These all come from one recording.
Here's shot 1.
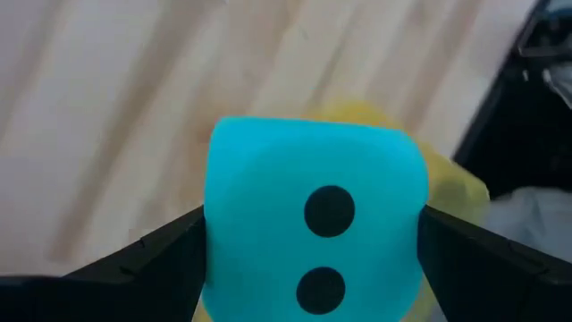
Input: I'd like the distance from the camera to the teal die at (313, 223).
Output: Approximately 9.2 cm
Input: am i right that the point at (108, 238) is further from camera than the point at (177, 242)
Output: Yes
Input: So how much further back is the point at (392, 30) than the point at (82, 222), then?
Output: Approximately 5.0 cm
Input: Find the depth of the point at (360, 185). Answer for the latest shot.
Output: Approximately 9.3 cm
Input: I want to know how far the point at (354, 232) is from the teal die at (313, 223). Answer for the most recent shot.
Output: Approximately 1.4 cm
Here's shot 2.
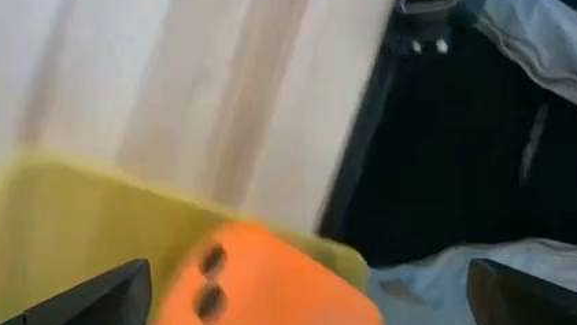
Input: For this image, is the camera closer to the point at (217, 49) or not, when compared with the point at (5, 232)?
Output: No
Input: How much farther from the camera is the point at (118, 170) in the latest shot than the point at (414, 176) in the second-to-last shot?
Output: 13.4 cm
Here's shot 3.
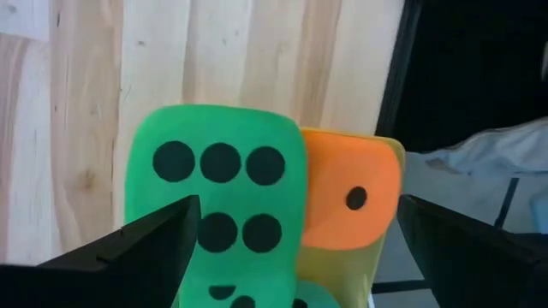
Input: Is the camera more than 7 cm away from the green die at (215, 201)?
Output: Yes
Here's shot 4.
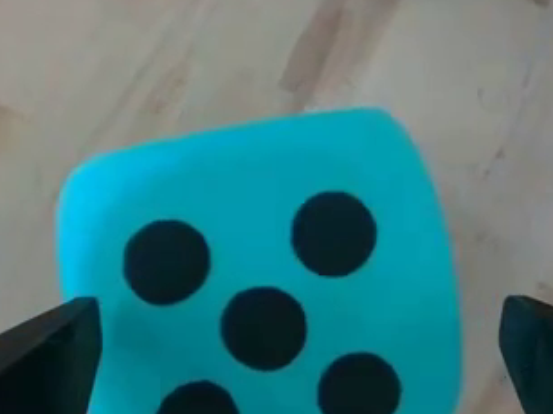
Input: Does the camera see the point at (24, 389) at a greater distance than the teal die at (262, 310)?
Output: No
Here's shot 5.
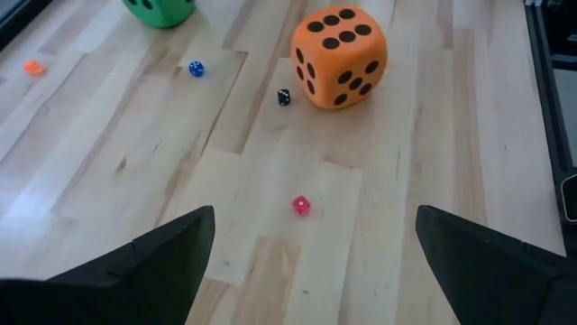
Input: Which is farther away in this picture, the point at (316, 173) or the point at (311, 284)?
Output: The point at (316, 173)
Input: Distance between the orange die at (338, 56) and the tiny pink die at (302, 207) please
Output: Approximately 14.7 cm
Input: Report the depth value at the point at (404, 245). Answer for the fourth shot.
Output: Approximately 11.3 cm
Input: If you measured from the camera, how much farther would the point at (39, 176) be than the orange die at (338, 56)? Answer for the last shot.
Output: Approximately 4.2 cm
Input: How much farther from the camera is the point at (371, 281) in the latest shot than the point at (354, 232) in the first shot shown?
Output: 16.1 cm
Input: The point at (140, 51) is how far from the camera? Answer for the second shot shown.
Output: Approximately 22.8 cm
